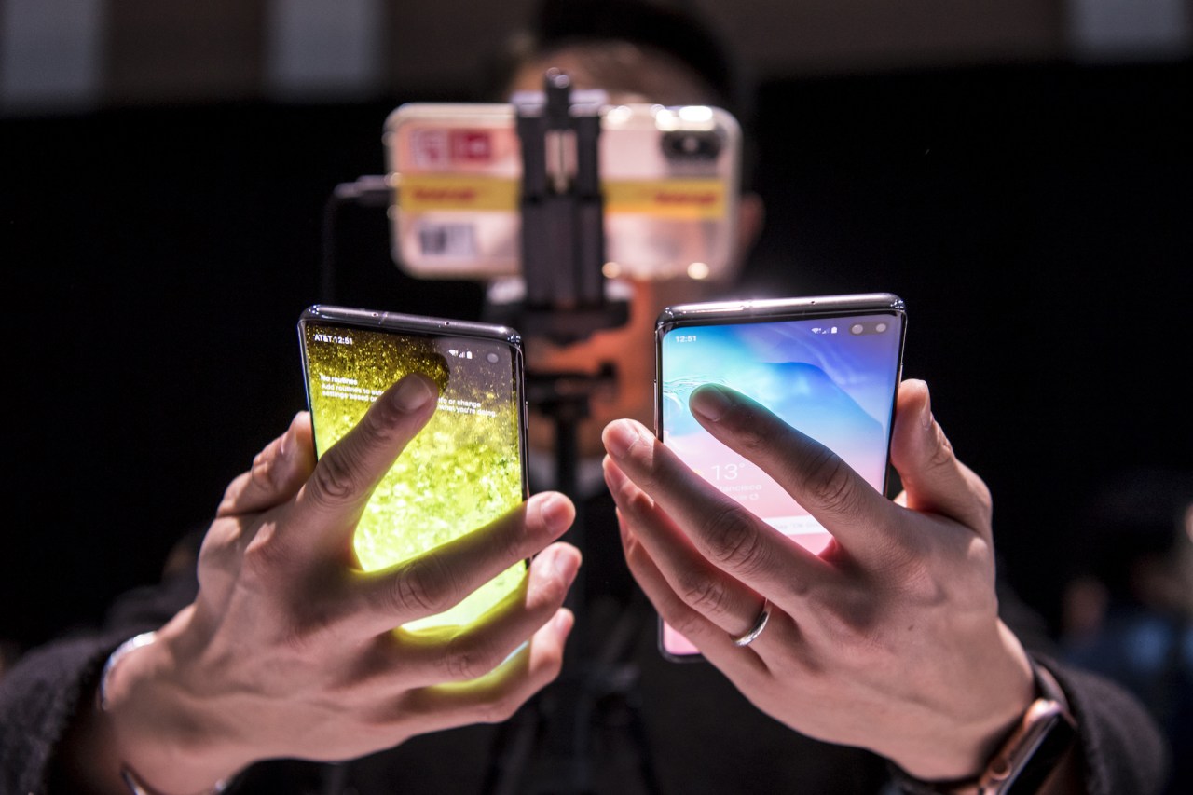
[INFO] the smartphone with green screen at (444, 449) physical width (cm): 7
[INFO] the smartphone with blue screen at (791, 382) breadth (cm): 9
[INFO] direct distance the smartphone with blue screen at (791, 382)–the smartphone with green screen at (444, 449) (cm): 11
